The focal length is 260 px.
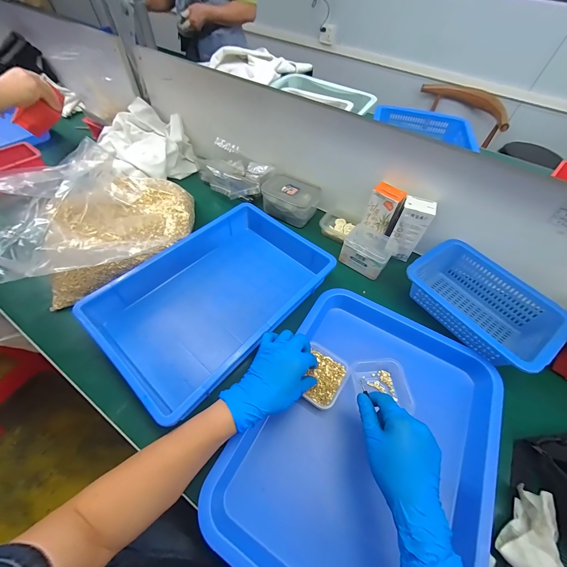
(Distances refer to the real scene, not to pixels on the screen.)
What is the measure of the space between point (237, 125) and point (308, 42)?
1390mm

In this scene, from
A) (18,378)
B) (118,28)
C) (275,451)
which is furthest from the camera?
(18,378)

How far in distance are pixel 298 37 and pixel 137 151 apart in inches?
61.42

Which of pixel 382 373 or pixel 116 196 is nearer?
pixel 382 373

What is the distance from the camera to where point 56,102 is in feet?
2.057

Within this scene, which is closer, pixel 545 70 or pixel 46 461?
pixel 46 461

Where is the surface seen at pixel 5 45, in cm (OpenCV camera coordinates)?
(-84.5, -72.3, 80.2)

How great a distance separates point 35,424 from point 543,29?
2696mm

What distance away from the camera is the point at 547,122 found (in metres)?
1.280

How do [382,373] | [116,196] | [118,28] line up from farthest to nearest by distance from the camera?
[118,28]
[116,196]
[382,373]

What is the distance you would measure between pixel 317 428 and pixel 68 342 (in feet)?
1.406

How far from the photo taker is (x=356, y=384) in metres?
0.407

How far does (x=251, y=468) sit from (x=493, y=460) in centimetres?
30.7

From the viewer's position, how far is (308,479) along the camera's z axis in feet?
1.176

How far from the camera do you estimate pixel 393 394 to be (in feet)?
1.315

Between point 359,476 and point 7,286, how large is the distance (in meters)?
0.632

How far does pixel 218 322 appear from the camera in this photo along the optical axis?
0.467 meters

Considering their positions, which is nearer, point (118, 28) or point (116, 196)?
point (116, 196)

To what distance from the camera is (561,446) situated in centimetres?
35.1

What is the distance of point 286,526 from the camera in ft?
1.081

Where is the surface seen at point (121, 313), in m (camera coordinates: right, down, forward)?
(-0.283, 0.053, 0.459)

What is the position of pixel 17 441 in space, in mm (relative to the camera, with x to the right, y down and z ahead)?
(-1028, 609, 1018)

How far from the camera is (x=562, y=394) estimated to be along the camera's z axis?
1.458 ft
